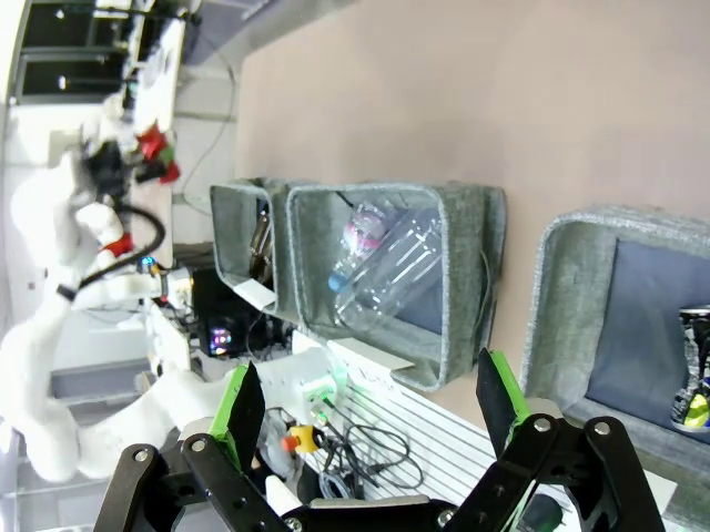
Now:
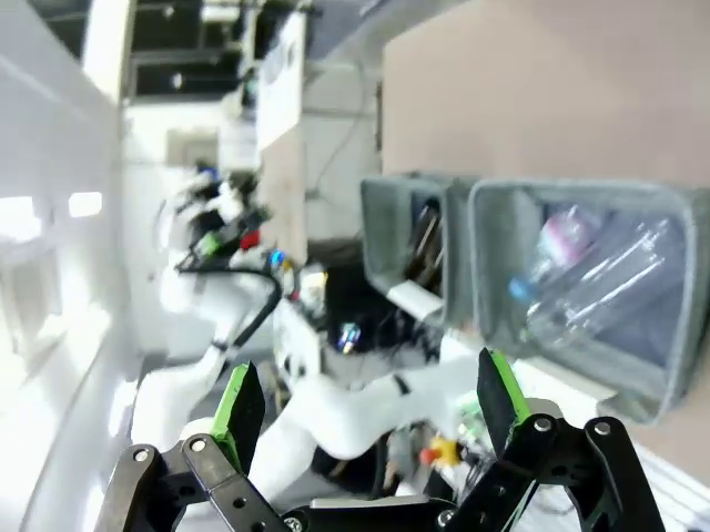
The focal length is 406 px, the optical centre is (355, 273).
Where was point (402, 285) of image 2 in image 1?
[246, 282]
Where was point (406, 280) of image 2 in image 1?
[250, 278]
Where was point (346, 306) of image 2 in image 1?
[215, 311]
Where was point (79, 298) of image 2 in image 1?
out of view
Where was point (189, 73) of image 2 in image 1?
[74, 75]
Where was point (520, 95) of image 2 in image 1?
[343, 112]
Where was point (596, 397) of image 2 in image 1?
[390, 367]
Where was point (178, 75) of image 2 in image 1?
[62, 78]
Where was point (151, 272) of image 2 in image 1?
[31, 279]
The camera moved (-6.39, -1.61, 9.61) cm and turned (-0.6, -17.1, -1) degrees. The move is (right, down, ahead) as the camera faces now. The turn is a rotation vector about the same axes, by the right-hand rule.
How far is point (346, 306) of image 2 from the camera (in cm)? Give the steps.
Match in image 1: (215, 311)
Lens distortion: small
Without the rotation = (215, 311) rotated by (0.6, 17.1, 1) degrees = (341, 303)
Parallax in x = 341 - 346 = -5 px, too small to triangulate
Estimated depth ≈ 206.4 cm
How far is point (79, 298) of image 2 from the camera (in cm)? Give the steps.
Match in image 1: out of view, so can't triangulate
Estimated depth ≈ 312.7 cm
